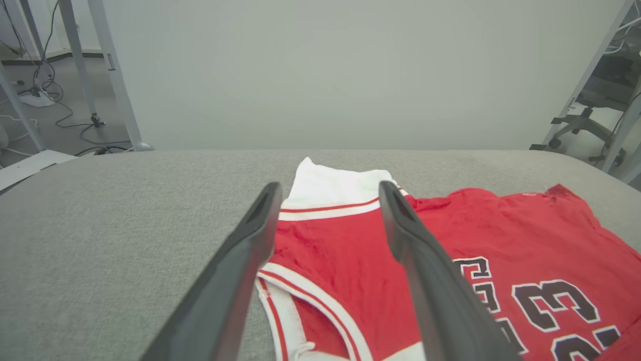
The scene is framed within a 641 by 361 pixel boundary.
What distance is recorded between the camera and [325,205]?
0.266m

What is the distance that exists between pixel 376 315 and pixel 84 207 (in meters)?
0.303

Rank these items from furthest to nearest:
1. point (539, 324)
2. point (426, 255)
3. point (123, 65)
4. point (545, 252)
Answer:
point (123, 65) → point (545, 252) → point (539, 324) → point (426, 255)

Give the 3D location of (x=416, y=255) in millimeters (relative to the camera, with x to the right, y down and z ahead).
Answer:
(29, 25, 73)

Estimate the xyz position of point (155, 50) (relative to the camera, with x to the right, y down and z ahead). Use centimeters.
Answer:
(-32.4, -24.0, 47.2)

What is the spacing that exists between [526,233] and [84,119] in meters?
1.587

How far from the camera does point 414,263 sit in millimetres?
72

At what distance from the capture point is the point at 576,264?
9.10 inches

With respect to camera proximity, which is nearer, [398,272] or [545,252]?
[398,272]

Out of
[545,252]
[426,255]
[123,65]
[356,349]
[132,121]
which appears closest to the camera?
[426,255]

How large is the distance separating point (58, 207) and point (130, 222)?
9.3 centimetres

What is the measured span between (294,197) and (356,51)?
38.0 cm

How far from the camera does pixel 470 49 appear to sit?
530mm

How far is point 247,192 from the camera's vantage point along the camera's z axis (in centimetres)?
28.3

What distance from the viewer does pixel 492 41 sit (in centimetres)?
52.3

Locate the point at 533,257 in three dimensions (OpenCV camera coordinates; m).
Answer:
(0.214, 0.085, 0.235)

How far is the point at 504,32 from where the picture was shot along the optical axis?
51.5 centimetres

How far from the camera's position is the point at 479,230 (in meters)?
0.259

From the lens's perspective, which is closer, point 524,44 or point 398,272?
point 398,272

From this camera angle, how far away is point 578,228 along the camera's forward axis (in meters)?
0.272

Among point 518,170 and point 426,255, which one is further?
point 518,170

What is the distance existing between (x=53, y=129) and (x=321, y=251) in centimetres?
139.2

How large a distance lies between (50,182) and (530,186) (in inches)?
26.01
